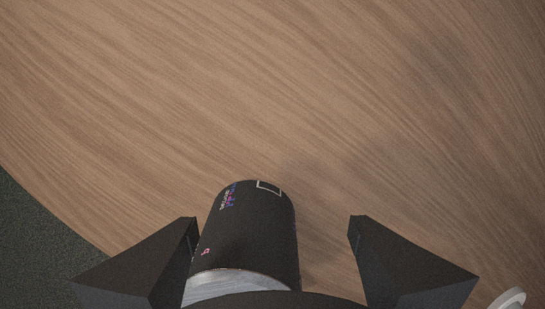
To be in line with the can, the fingertips should slide 1.5 cm to the left.
The horizontal offset in the image from the tool tip to the surface at (509, 37) is 22.0 cm to the right.
Along its own axes, the gripper should go toward the surface at (412, 31) by 10.9 cm to the right and 9.9 cm up.
Along the gripper's pointing direction, the can lies ahead of the fingertips by 1.7 cm.
The gripper-frame vertical offset from the gripper line to the can comes out to 2.5 cm down.
Depth-wise, along the approach, the surface at (412, 31) lies in front of the fingers by 9.9 cm.
Along the tool axis, the surface at (509, 37) sits beyond the tool tip by 9.6 cm.
